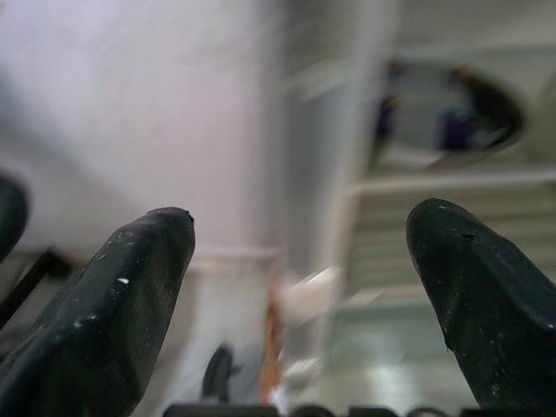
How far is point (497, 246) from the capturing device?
2.81 inches

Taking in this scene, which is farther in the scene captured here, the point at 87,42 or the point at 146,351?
the point at 87,42

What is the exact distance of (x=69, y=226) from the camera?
34.05 inches

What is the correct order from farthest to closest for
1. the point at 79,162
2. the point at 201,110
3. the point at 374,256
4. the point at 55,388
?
1. the point at 79,162
2. the point at 201,110
3. the point at 374,256
4. the point at 55,388

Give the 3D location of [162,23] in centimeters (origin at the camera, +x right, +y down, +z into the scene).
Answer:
(-17.2, -26.7, 50.8)

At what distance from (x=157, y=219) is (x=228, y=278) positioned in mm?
881

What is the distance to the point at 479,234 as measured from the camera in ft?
0.25

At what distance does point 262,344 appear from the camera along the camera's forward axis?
0.83m

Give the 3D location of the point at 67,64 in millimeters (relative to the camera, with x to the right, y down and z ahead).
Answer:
(-344, -231, 564)

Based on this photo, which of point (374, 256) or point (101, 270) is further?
point (374, 256)

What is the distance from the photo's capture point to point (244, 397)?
770 millimetres

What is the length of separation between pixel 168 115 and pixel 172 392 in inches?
23.35

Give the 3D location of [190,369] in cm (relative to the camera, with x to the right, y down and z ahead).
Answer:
(-20.9, 36.7, 80.7)

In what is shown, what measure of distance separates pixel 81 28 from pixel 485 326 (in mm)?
634

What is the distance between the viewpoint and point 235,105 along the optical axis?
0.59 m

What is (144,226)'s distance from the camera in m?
0.08

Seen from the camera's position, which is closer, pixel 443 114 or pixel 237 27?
pixel 443 114

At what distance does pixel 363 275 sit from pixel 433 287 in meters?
0.31

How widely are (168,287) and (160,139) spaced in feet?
2.08

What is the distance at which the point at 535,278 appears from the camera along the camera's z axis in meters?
0.06

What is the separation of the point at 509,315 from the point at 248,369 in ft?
2.70

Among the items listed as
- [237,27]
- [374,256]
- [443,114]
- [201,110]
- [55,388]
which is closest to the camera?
[55,388]

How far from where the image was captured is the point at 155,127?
2.113ft
